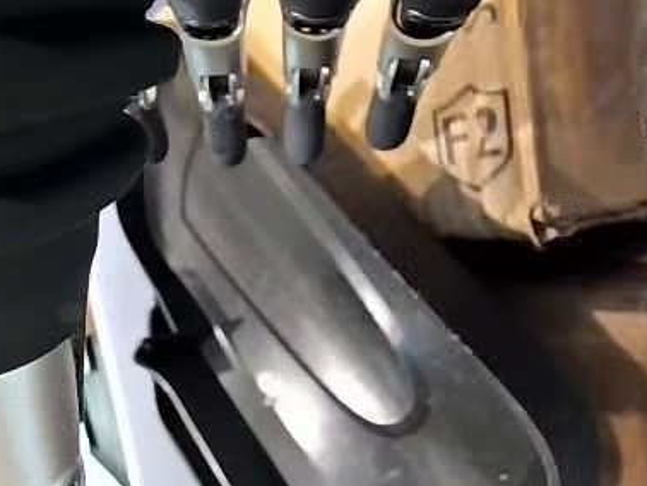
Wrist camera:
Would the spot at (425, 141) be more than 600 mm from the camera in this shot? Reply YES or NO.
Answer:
NO
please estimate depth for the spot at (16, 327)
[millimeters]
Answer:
66 mm.
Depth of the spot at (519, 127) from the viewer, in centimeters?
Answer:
About 21.1 cm.
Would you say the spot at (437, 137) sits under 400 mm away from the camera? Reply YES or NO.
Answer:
YES
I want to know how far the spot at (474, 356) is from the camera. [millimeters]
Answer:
Around 173 mm.
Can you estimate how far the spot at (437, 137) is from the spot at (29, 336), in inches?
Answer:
It comes to 7.5 in.
